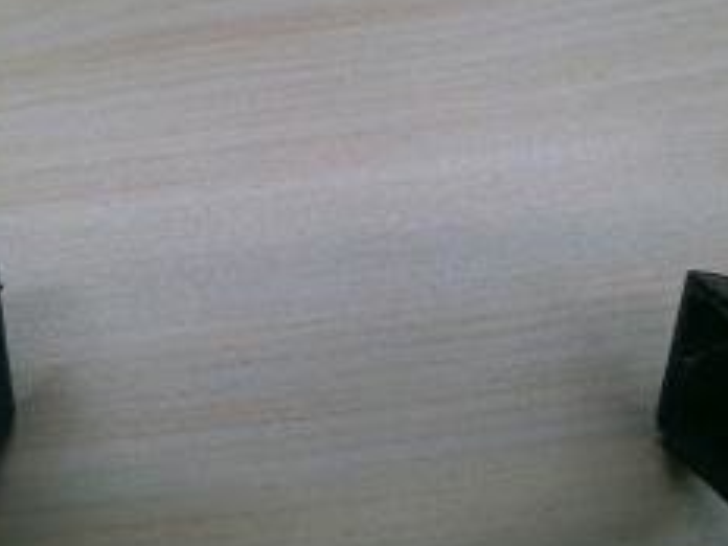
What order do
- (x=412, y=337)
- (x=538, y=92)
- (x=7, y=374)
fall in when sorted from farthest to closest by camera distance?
(x=538, y=92) > (x=412, y=337) > (x=7, y=374)

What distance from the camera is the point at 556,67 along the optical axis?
0.131 metres

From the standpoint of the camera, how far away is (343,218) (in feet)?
0.370

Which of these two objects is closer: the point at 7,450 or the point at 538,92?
the point at 7,450

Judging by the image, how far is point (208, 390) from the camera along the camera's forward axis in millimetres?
98

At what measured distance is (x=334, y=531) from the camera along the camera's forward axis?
9.3 cm

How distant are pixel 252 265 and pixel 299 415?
0.025m

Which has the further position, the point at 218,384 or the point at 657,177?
the point at 657,177

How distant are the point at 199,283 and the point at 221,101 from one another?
0.118 ft

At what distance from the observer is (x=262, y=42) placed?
0.418 ft

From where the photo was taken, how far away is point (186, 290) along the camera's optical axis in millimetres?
105

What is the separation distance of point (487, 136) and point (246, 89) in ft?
0.144

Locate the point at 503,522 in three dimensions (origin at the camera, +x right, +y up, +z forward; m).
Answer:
(0.018, -0.034, 0.096)

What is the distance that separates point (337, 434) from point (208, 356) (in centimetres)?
2.2

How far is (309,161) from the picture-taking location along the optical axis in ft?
0.383

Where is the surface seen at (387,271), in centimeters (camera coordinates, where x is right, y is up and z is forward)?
(0.3, 0.0, 11.0)

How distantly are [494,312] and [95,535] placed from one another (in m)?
0.066

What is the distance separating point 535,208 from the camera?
0.385 feet

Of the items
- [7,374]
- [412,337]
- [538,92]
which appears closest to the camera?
[7,374]

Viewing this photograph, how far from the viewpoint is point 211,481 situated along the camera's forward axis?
3.67 inches

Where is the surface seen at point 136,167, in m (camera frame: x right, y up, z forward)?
(-0.039, 0.018, 0.113)

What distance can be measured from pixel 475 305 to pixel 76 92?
8.0 cm

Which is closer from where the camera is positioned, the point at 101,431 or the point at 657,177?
the point at 101,431
